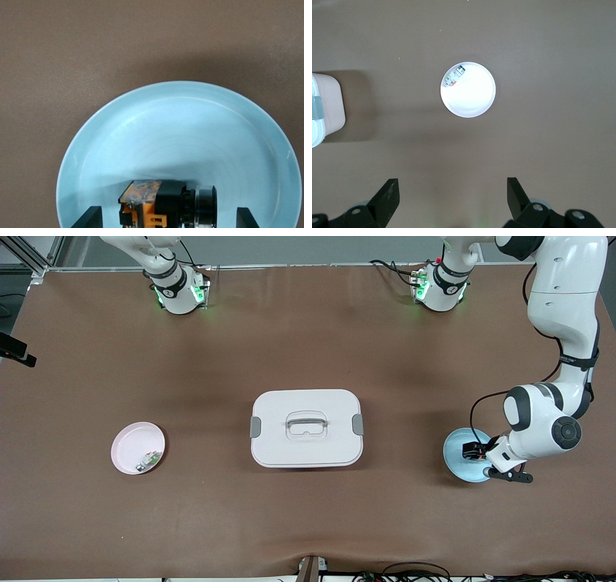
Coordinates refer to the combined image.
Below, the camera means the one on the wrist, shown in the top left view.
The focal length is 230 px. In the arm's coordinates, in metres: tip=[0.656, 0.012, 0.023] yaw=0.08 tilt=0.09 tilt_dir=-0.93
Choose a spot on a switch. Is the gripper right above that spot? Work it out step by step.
Switch: pixel (167, 207)
Going straight down, the gripper lands at: (169, 219)
Error right in the picture ≈ -0.001 m
Error up in the picture ≈ 0.015 m
Picture right, in the arm's axes = (cos(yaw), sin(yaw)) = (cos(0.08), sin(0.08)) = (0.997, 0.080)
Picture up, in the arm's axes = (-sin(yaw), cos(yaw)) = (-0.080, 0.997)
Move = error right × picture right + error up × picture up = -0.001 × (0.997, 0.080) + 0.015 × (-0.080, 0.997) = (-0.002, 0.015) m
New position = tip + move = (0.656, 0.012) + (-0.002, 0.015) = (0.654, 0.027) m
Distance to move = √((-0.002)² + 0.015²) = 0.015 m
Lined up (within 0.02 m)? 0.015 < 0.02, so yes
